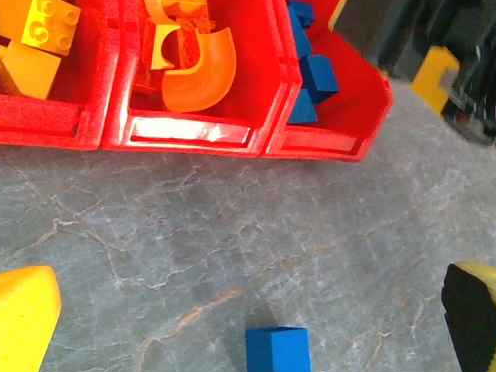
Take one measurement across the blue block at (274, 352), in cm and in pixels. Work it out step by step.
Actual size ~ 4.4 cm
Edge pixels: (246, 352), (309, 352)
Apparent size = 309 - 246 = 63 px
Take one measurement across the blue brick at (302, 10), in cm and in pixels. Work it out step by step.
Actual size ~ 2.8 cm
Edge pixels: (296, 0), (311, 23)
Apparent size = sqrt((311 - 296)**2 + (23 - 0)**2) = 27 px
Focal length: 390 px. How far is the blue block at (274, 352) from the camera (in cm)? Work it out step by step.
Distance = focal length * actual size / apparent size = 390 * 4.4 / 63 = 27.2 cm
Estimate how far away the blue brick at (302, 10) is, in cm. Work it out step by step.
Distance = focal length * actual size / apparent size = 390 * 2.8 / 27 = 40.4 cm
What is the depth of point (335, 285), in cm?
34.2
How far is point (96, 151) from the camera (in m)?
0.269
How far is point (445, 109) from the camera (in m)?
0.205
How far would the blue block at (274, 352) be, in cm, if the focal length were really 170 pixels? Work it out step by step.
Distance = focal length * actual size / apparent size = 170 * 4.4 / 63 = 11.9 cm
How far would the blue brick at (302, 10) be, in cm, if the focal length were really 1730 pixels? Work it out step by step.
Distance = focal length * actual size / apparent size = 1730 * 2.8 / 27 = 179.4 cm
